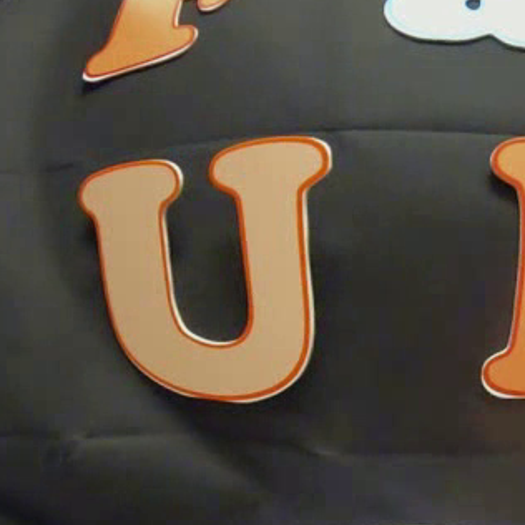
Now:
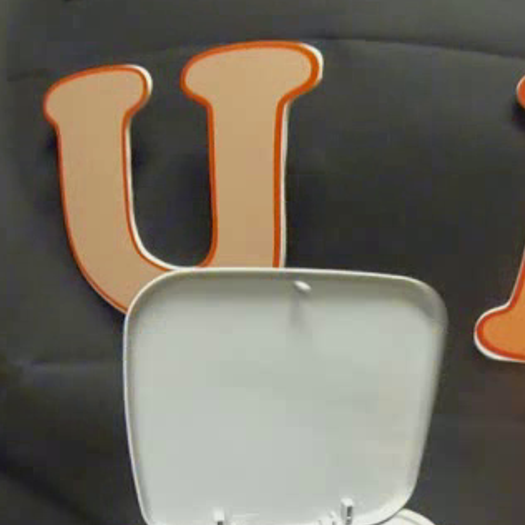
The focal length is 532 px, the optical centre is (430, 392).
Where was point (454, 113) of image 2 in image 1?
[440, 190]
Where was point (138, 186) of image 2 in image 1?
[177, 273]
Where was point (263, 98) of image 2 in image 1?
[283, 188]
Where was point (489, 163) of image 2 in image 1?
[474, 226]
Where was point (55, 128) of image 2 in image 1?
[93, 220]
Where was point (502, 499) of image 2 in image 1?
out of view
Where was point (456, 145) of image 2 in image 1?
[445, 217]
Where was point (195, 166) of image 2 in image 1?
[228, 252]
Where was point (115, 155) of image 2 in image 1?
[153, 245]
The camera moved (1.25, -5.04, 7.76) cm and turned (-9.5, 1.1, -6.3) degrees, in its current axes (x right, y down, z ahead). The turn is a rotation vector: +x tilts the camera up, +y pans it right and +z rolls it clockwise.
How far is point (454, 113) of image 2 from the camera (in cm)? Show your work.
In image 1: (440, 190)
Lens distortion: too large to triangulate
Depth ≈ 46.3 cm
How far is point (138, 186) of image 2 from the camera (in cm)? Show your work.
In image 1: (177, 273)
Lens distortion: too large to triangulate
Depth ≈ 49.1 cm
